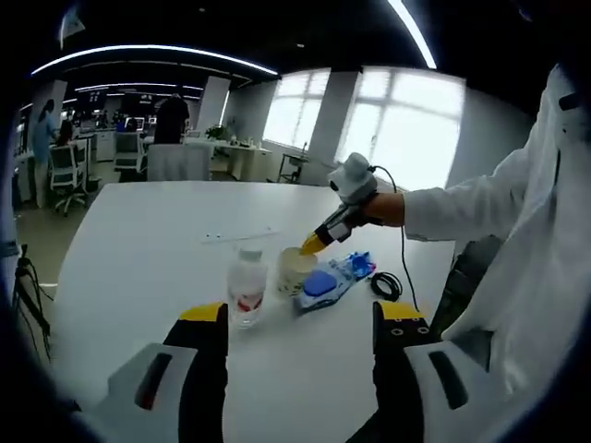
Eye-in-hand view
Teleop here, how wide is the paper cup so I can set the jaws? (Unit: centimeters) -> 5.3 cm
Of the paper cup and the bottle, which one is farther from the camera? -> the paper cup
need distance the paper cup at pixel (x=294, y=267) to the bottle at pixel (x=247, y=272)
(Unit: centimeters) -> 9.1 cm
